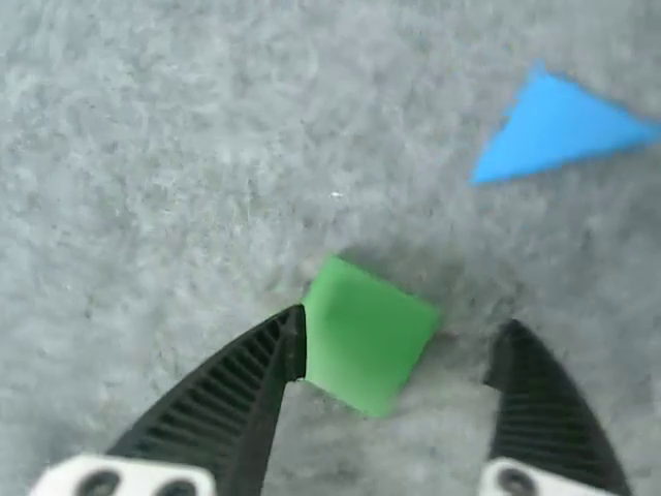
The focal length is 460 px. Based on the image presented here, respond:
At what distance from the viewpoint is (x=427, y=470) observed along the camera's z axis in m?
0.139

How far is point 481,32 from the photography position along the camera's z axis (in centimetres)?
13.1

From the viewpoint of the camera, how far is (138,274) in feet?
0.511

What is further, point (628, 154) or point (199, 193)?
point (199, 193)

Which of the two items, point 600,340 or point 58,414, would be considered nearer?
point 600,340

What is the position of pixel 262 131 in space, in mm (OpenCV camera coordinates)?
(-24, -36, 145)

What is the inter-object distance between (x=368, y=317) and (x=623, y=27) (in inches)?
4.09

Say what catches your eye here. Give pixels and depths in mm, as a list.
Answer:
- light blue triangle (558, 124): 119 mm

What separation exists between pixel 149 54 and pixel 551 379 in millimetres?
150

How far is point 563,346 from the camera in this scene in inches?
5.13

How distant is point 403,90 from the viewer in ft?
0.446

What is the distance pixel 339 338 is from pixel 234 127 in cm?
7.3

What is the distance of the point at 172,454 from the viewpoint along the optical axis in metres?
0.078

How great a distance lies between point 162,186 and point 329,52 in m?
0.068

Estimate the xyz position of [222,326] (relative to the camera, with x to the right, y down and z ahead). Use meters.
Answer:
(-0.038, 0.025, 0.151)

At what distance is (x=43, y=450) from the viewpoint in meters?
0.168

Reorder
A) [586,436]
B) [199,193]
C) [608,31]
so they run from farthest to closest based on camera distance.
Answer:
[199,193], [608,31], [586,436]

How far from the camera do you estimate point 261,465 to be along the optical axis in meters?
0.095
